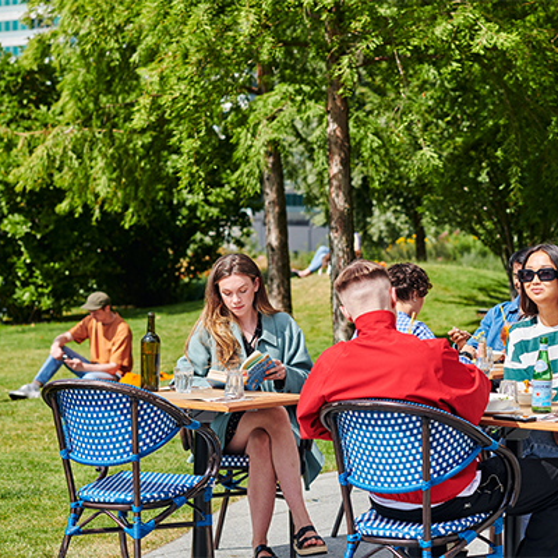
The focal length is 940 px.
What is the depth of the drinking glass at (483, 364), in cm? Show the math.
Endpoints: (488, 347), (488, 378)
Actual size ≈ 20.9 cm
Apparent size = 378 - 347 = 31 px
Distance from the camera = focal length × actual size / apparent size = 940 × 20.9 / 31 = 633.7 cm
